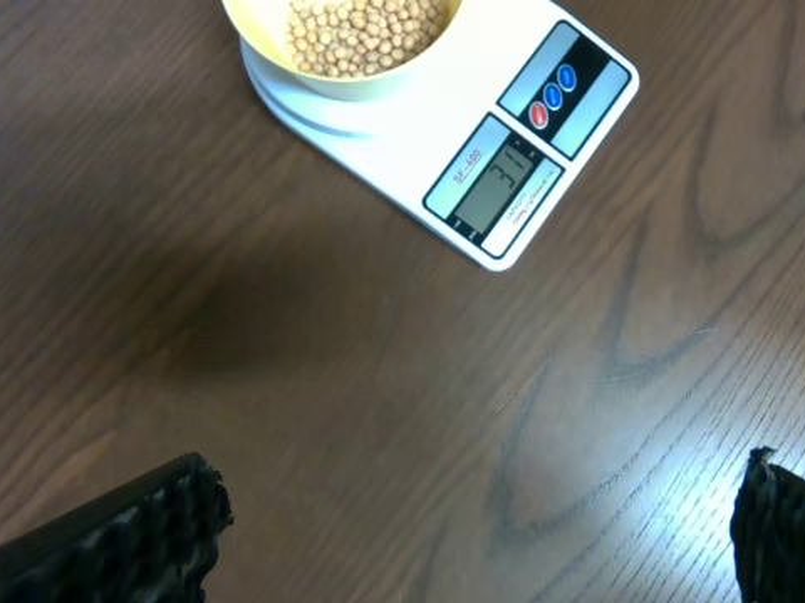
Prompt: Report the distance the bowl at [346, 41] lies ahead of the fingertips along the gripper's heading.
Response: Close to 239 mm.

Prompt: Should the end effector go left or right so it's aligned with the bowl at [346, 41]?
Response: Easy: left.

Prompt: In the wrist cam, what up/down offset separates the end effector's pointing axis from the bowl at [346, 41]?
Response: Move 70 mm up.

